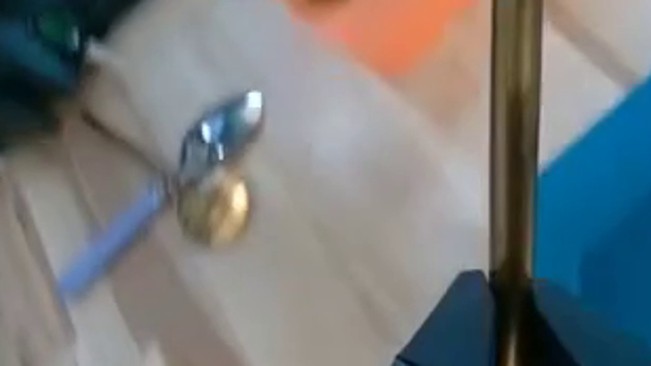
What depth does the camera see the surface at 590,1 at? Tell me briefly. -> The distance from the camera to the surface at 590,1 is 306 mm.
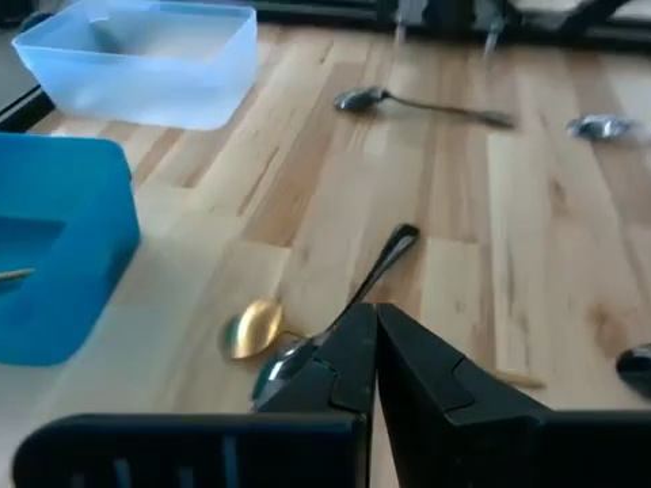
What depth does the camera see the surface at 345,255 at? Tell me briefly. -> The distance from the camera to the surface at 345,255 is 296 mm.
